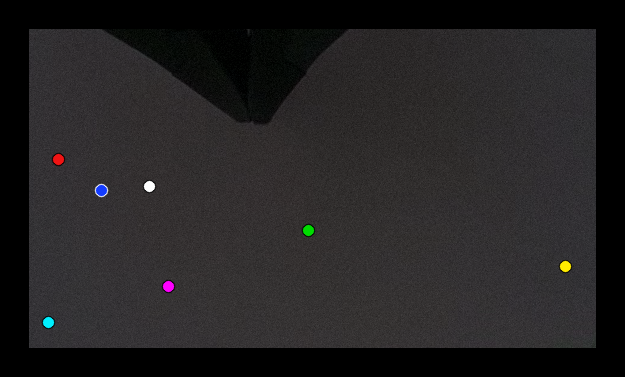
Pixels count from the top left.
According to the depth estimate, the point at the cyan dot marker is 14 cm from the camera.
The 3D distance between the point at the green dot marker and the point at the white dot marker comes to 5 cm.
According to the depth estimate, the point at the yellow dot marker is 12 cm from the camera.
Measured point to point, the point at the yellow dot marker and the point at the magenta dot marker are 12 cm apart.
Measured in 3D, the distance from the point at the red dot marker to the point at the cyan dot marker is 6 cm.
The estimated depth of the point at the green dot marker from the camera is 12 cm.
